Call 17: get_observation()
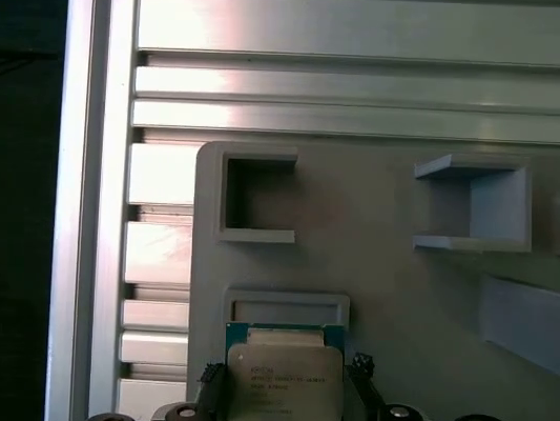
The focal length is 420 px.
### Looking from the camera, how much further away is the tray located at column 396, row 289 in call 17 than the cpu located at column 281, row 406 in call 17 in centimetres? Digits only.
5.4

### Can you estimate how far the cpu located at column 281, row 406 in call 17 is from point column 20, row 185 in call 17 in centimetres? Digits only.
107.7

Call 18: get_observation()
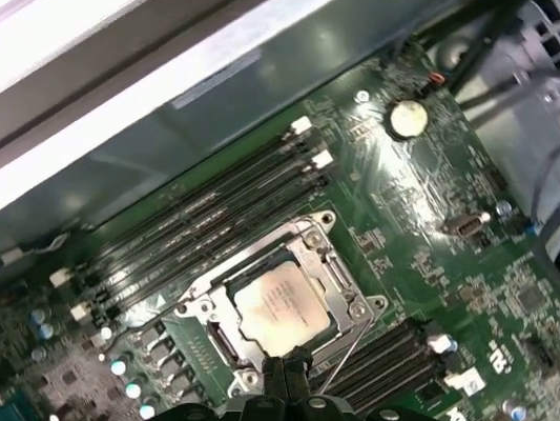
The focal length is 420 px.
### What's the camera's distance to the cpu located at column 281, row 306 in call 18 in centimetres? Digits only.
22.6

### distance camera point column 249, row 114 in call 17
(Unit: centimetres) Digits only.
21.2

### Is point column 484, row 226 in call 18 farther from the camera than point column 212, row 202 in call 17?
yep

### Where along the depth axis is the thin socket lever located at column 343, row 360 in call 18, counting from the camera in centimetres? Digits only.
23.4

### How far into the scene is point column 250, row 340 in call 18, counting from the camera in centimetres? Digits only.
22.6

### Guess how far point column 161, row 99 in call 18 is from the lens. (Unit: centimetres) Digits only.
7.9

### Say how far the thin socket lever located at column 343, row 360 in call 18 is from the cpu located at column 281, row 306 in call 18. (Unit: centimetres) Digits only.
4.8

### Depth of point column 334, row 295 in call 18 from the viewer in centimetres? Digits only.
22.9

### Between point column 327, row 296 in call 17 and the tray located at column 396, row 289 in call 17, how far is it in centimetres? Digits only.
3.7

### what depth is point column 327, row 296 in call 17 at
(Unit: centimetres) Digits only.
19.3

